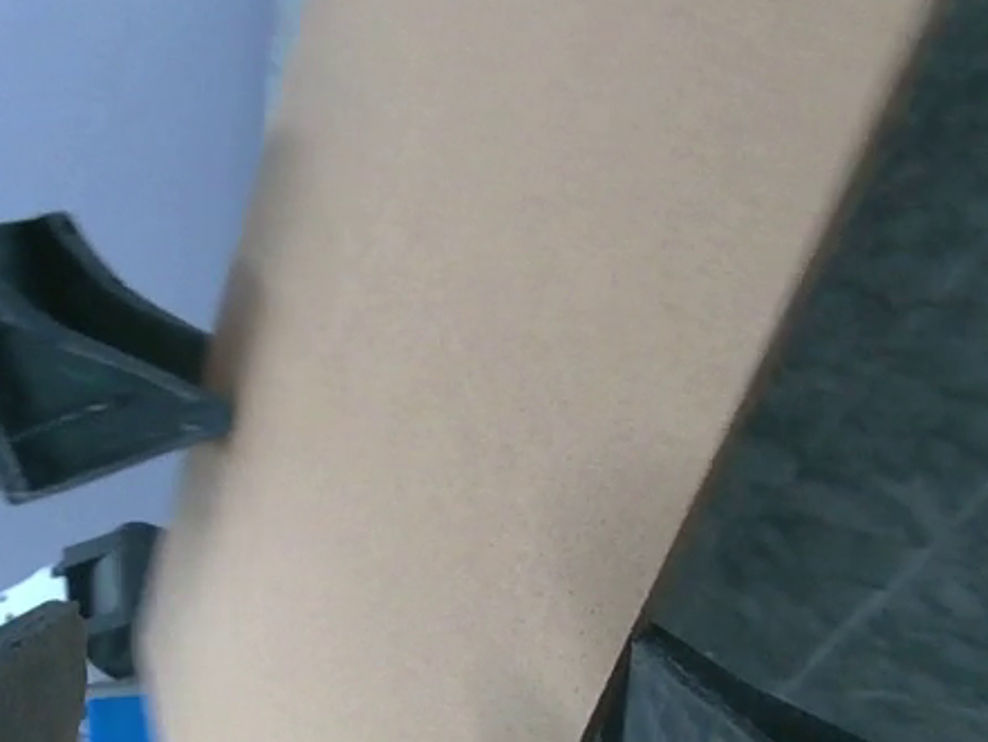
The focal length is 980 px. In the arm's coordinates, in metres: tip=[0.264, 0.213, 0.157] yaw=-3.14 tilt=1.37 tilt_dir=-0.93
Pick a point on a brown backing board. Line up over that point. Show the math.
Brown backing board: at (567, 140)
Going straight down, the gripper lands at: (507, 617)
Gap right in the image: about 0.003 m
Gap up in the image: about 0.079 m
Image right, in the arm's axes = (cos(yaw), sin(yaw)) = (cos(-3.14), sin(-3.14)) = (-1.000, -0.002)
Image up, in the arm's axes = (-sin(yaw), cos(yaw)) = (0.002, -1.000)
Move = gap right * image right + gap up * image up = 0.003 * (-1.000, -0.002) + 0.079 * (0.002, -1.000) = (-0.003, -0.079) m
Target = tip + move = (0.264, 0.213) + (-0.003, -0.079) = (0.261, 0.134) m
Distance to move = sqrt((-0.003)^2 + (-0.079)^2) = 0.079 m
Lined up to begin with (within 0.02 m)? 0.079 >= 0.02, so no
